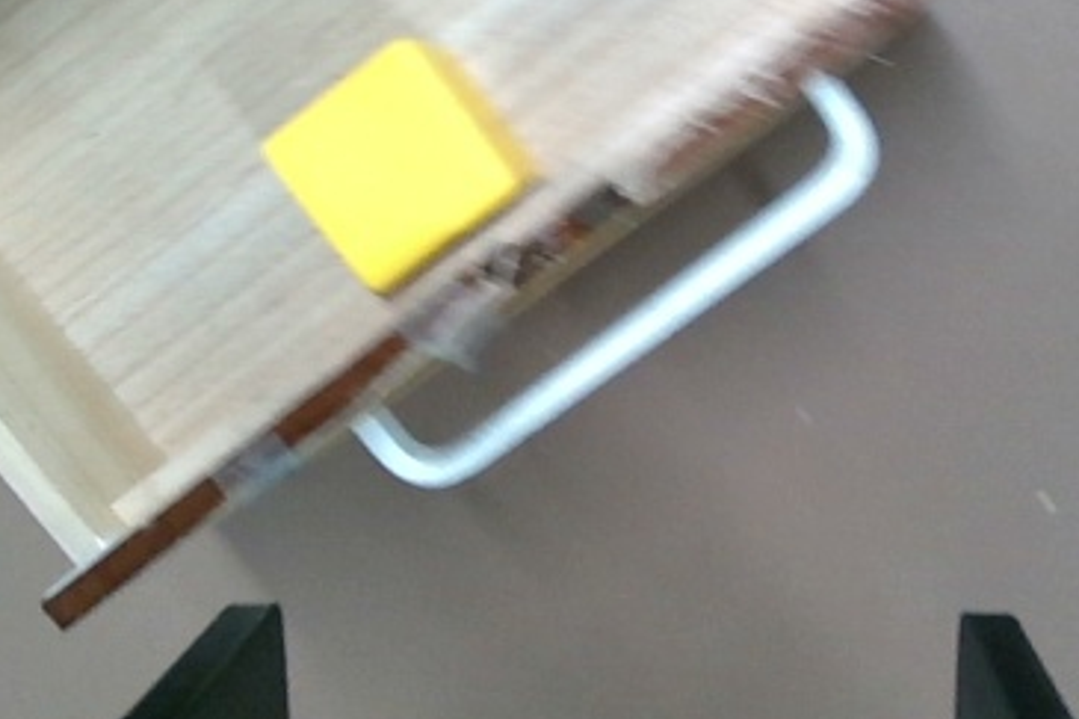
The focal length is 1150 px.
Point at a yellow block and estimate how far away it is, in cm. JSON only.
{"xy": [400, 158], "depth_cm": 29.4}
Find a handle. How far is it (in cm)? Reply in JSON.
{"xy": [823, 196], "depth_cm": 31.4}
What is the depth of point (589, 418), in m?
0.463
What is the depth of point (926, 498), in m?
0.458
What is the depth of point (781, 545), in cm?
46.2
